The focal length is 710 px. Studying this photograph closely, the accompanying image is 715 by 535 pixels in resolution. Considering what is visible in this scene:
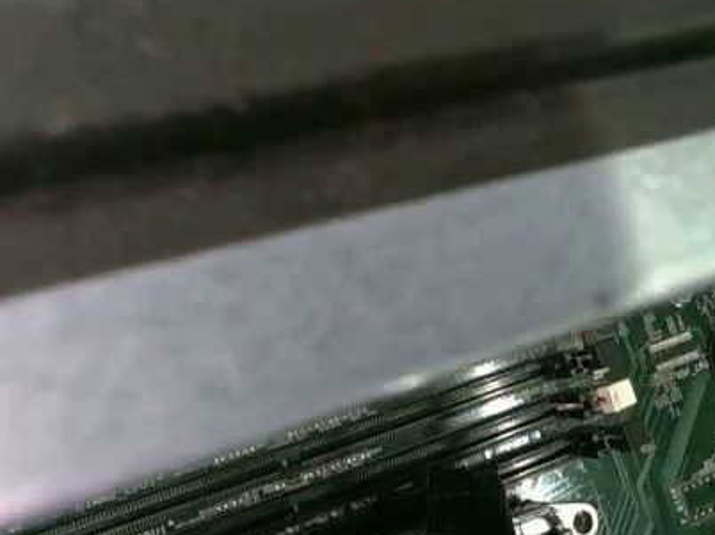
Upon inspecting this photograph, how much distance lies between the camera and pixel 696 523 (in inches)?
7.26

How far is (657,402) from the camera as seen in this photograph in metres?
0.189

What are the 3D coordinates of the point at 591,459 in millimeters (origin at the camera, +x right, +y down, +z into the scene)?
(61, 50, 182)

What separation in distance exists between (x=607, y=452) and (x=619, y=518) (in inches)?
0.89

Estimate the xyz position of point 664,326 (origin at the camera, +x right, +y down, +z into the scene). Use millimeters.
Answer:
(87, 17, 193)

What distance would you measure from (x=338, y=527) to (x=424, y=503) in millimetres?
20

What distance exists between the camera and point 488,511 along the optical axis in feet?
0.423

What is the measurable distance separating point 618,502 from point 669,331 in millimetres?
49

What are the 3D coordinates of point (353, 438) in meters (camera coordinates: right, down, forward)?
(-0.001, 0.040, 0.170)

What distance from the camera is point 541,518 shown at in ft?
0.574

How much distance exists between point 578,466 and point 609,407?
22mm

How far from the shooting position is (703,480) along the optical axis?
0.614 feet

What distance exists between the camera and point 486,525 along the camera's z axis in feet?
0.404

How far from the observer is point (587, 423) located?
0.176 metres

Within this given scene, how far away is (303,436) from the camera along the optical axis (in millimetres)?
168

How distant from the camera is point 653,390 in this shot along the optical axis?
0.621 feet
